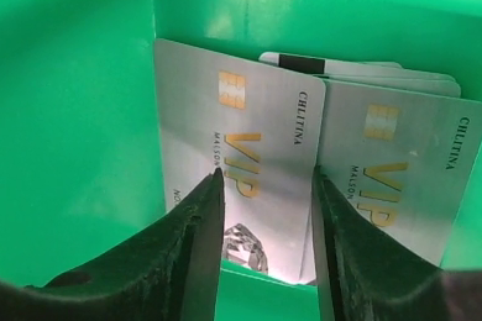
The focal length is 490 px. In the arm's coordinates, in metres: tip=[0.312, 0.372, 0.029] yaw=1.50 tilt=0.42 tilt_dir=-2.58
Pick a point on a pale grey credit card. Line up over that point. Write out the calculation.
Pale grey credit card: pixel (240, 116)
Where the gripper would land: (270, 175)
Offset right in the picture ≈ -0.008 m
Offset up in the picture ≈ 0.020 m
Picture right, in the arm's axes = (cos(yaw), sin(yaw)) = (cos(1.50), sin(1.50)) = (0.071, 0.997)
Picture up, in the arm's axes = (-sin(yaw), cos(yaw)) = (-0.997, 0.071)
Move = offset right · picture right + offset up · picture up = -0.008 · (0.071, 0.997) + 0.020 · (-0.997, 0.071) = (-0.021, -0.007) m
Target = tip + move = (0.312, 0.372) + (-0.021, -0.007) = (0.291, 0.365) m
Length of the move = √((-0.021)² + (-0.007)²) = 0.022 m
Lined up before the move (within 0.02 m)? 0.022 ≥ 0.02, so no
